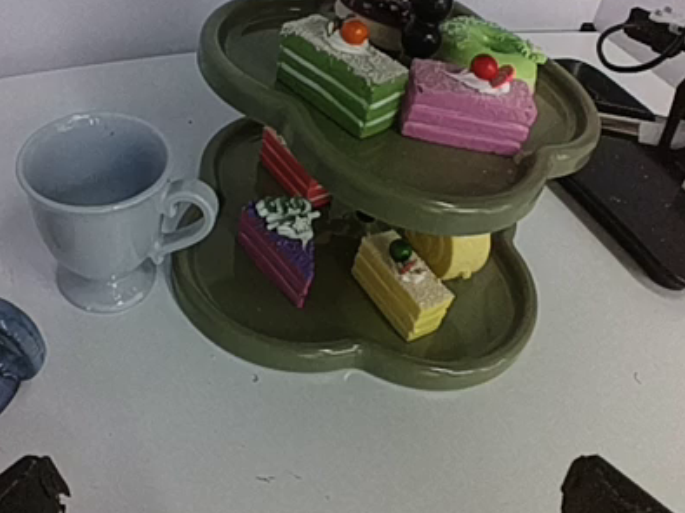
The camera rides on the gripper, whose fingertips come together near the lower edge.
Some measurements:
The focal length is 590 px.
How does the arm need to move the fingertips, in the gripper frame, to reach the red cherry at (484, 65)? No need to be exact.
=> Right by 83 mm; up by 26 mm; forward by 218 mm
